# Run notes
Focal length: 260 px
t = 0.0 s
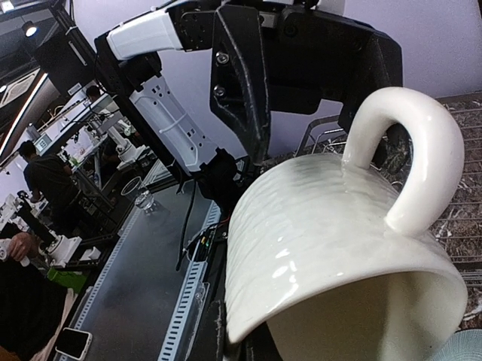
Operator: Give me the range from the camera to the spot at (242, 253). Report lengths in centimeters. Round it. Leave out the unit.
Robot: 9
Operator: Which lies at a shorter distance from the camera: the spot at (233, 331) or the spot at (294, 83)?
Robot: spot at (233, 331)
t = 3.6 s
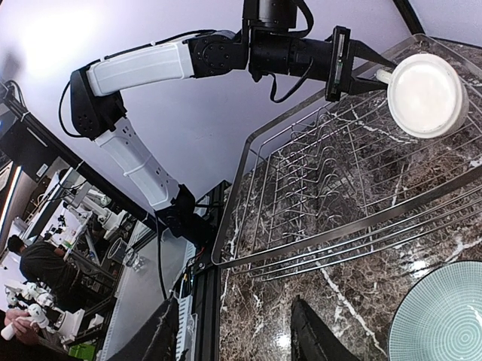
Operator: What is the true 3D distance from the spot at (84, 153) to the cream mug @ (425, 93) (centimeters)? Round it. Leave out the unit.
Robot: 84
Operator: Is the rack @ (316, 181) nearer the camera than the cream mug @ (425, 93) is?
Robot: No
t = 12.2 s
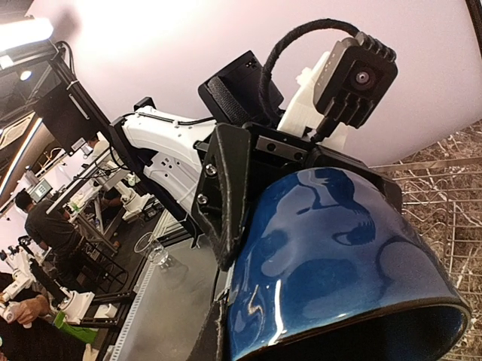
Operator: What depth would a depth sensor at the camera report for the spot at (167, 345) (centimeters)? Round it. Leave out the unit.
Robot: 51
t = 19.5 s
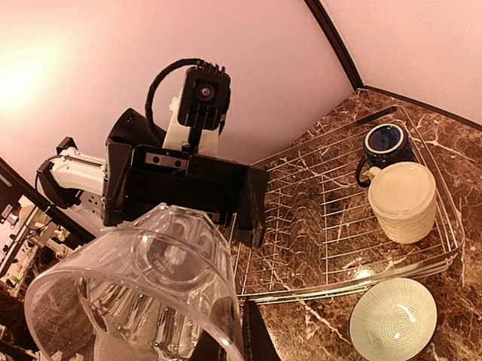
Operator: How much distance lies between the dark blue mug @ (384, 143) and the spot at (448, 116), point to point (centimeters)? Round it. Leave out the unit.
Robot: 25
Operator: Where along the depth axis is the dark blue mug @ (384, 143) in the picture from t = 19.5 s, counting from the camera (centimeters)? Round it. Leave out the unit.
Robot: 37
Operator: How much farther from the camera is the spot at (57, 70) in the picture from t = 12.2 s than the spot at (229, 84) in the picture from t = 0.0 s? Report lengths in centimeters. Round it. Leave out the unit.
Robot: 42
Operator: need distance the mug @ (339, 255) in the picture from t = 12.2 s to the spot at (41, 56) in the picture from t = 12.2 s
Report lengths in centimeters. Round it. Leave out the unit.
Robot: 76
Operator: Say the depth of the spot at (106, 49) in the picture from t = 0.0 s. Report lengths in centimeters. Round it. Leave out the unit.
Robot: 35
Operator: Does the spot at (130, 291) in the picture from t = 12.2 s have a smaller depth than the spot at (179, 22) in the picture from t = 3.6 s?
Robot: No
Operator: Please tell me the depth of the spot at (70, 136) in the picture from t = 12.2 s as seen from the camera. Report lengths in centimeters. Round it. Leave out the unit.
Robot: 73
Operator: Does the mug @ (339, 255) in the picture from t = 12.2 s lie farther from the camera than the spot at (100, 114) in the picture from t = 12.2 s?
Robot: No
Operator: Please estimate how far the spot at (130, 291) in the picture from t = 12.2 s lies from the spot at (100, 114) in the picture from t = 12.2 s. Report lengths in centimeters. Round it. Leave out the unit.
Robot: 56
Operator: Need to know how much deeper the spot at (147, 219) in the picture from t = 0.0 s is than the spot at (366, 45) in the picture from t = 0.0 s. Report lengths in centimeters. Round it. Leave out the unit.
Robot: 67
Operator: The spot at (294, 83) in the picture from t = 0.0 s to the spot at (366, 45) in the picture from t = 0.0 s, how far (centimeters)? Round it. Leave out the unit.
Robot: 5
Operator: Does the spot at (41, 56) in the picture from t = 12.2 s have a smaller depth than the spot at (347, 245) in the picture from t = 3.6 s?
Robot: No
